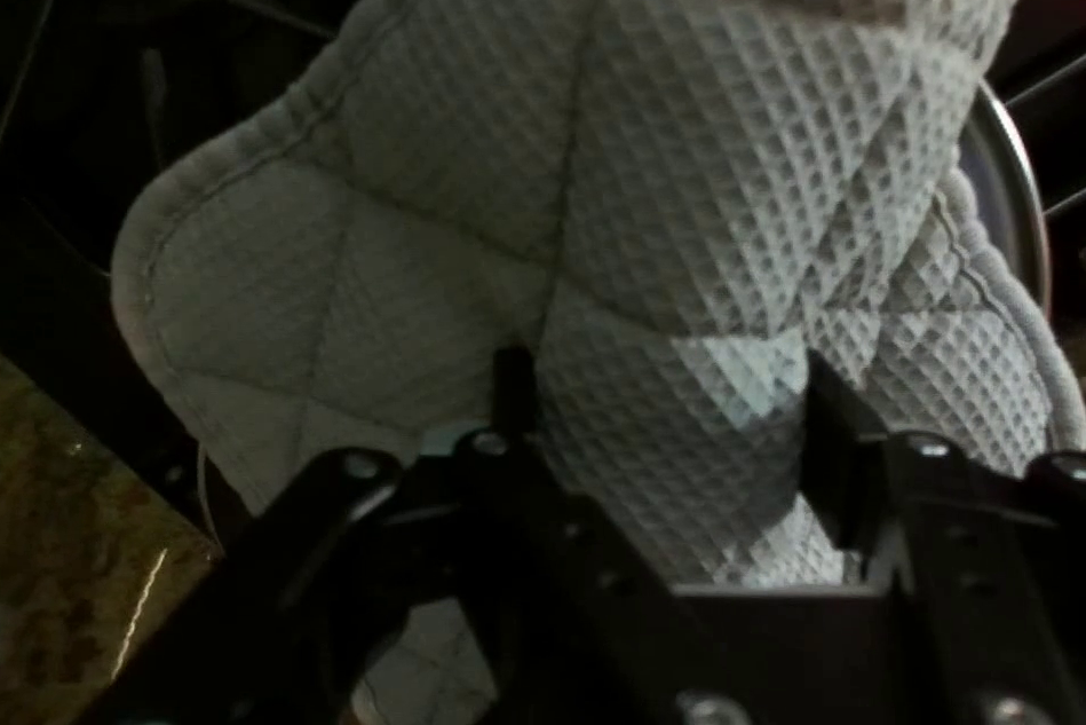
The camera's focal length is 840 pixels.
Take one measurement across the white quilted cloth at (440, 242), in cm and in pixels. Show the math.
True span ≈ 17.0 cm
Endpoints: (119, 242), (985, 242)
Span in the image = 985 - 119 = 866 px
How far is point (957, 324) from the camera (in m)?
0.160
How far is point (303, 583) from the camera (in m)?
0.094
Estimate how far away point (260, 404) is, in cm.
18.5
